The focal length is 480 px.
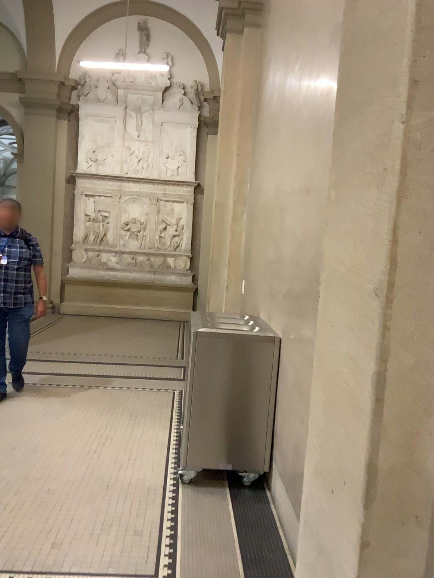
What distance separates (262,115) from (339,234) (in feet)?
10.8

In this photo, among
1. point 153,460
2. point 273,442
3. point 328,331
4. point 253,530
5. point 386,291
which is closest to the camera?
point 386,291

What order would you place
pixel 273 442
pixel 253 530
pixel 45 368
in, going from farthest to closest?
pixel 45 368, pixel 273 442, pixel 253 530

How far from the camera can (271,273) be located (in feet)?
12.5

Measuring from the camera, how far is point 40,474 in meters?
3.08

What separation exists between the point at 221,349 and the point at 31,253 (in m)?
2.41

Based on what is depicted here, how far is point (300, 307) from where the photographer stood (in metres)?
2.60

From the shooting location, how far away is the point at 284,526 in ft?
7.06

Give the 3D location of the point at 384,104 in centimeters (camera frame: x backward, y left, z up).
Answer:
(-118, -41, 45)

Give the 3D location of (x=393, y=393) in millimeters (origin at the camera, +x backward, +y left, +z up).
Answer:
(-1138, -416, -250)

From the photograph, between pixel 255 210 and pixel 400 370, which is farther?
pixel 255 210

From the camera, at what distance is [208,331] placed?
3033 millimetres

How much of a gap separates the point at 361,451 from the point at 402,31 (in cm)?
100

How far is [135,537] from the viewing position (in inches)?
97.9

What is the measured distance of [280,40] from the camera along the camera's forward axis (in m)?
3.61

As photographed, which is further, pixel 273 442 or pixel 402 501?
pixel 273 442

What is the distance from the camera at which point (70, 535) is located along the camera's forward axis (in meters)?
2.46

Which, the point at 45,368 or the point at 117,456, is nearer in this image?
the point at 117,456

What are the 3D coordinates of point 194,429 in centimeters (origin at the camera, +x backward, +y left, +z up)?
(-307, 15, -91)

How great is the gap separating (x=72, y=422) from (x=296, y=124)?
114 inches

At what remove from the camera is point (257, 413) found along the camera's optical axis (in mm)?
3080

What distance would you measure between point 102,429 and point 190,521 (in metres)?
1.43

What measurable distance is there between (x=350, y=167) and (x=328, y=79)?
1.38 m
